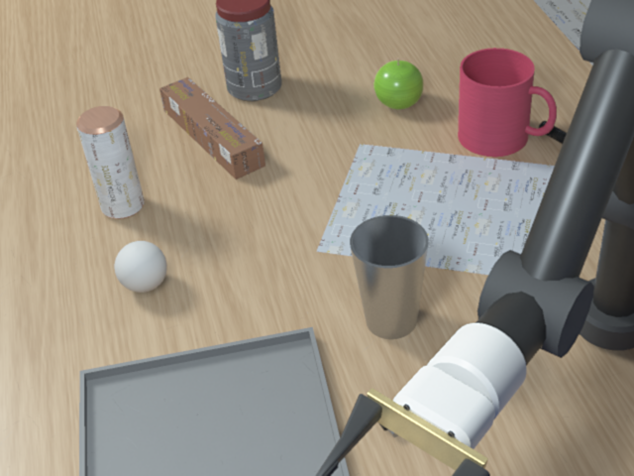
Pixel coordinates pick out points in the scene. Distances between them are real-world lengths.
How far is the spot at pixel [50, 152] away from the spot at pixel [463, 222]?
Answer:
Approx. 560 millimetres
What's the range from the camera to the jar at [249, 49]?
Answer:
Approx. 1291 millimetres
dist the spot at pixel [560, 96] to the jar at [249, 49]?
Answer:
Approx. 428 millimetres
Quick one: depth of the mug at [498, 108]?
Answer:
Approx. 1173 millimetres
